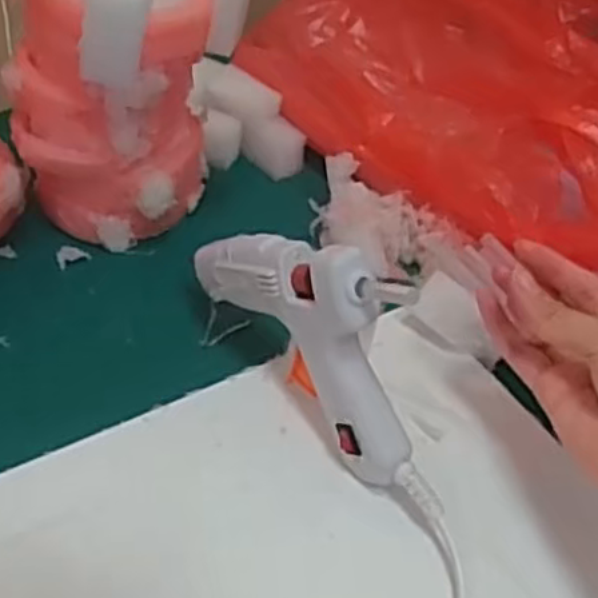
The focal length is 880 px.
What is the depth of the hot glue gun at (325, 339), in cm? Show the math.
Endpoints: (202, 246), (394, 482)
Actual size ≈ 14.2 cm
Size in pixels = √((394 − 202)² + (482 − 246)²) = 304 px
Depth = focal length × actual size / size in pixels = 880 × 14.2 / 304 = 41.1 cm
